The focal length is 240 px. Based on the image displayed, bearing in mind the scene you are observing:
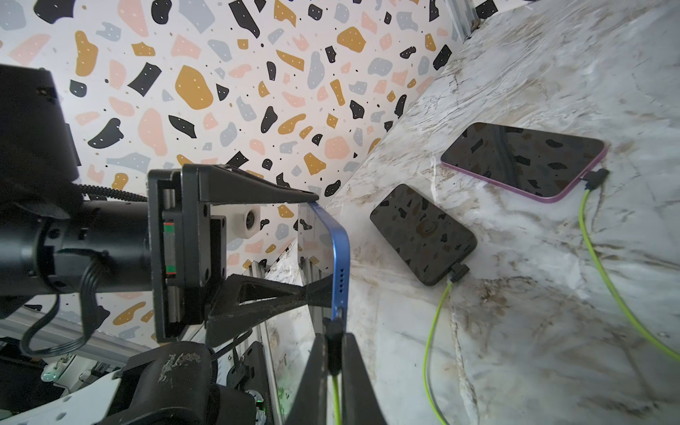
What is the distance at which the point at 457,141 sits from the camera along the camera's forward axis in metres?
0.33

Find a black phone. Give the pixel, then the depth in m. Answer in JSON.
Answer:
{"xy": [423, 235], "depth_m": 0.282}

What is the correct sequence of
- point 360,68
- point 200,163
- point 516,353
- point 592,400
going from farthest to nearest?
point 360,68 > point 200,163 > point 516,353 > point 592,400

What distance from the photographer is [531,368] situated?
0.17 m

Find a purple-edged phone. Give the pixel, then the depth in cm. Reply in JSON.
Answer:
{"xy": [522, 162], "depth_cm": 25.1}

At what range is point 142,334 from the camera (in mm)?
520

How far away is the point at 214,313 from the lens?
15.5 cm

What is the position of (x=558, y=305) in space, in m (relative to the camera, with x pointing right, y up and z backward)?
(0.165, -0.065, -0.176)

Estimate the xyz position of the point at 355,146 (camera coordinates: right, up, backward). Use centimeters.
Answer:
(4.9, 14.5, -57.1)

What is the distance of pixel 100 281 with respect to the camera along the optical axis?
13.7cm

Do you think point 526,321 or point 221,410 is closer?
point 526,321

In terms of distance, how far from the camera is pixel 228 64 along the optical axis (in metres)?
0.44

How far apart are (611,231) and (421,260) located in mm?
146

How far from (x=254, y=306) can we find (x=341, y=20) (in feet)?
1.73

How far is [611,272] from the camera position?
167mm

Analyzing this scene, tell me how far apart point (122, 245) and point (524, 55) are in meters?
0.52

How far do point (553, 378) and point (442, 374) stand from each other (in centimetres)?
7.2

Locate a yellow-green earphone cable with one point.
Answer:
[335,397]

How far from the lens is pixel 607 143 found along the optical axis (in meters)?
0.22

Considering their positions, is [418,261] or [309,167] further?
[309,167]

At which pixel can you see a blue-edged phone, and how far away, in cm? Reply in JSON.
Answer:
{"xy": [340, 265], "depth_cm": 9.8}
